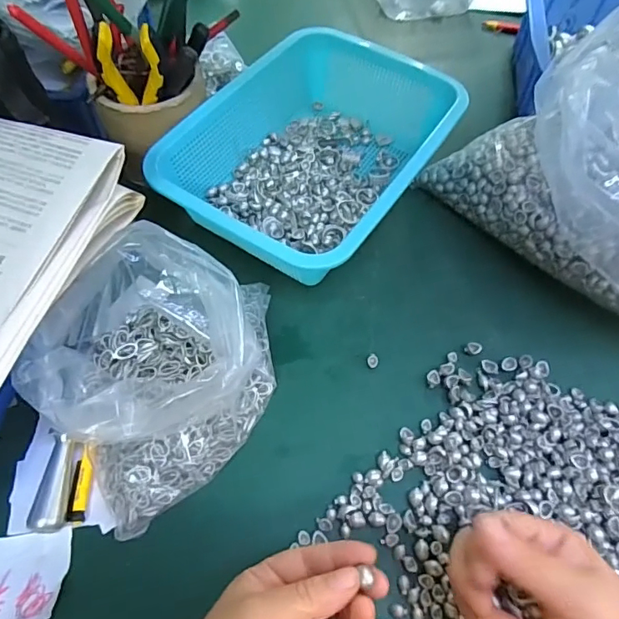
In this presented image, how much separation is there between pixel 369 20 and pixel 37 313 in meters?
0.578

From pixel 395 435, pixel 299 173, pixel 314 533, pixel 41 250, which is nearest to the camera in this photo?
pixel 41 250

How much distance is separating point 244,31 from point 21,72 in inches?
15.62

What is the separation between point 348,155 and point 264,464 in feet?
1.029

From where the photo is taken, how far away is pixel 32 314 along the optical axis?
28.1 centimetres

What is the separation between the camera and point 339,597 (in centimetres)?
24.2

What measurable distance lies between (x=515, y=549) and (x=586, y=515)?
122 mm

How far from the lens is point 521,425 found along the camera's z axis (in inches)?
14.09

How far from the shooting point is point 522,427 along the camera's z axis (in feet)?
1.171

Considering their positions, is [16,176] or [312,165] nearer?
[16,176]

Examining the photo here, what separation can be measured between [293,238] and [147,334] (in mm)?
155

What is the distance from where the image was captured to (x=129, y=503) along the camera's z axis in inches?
12.49

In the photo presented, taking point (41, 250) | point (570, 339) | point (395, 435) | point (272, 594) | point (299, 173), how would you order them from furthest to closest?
point (299, 173) > point (570, 339) > point (395, 435) > point (41, 250) > point (272, 594)

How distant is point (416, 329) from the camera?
40.2 centimetres

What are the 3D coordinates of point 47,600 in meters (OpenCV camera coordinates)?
(-0.161, 0.179, 0.298)

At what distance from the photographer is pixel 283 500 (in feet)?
1.084

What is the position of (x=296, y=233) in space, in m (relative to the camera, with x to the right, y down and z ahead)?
(-0.012, -0.069, 0.438)

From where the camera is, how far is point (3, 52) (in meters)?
0.334

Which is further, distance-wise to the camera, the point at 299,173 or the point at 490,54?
the point at 490,54

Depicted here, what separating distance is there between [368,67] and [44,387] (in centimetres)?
42.1

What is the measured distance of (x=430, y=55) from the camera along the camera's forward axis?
0.604 m

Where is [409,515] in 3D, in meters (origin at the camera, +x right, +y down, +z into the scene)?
(0.067, 0.139, 0.327)
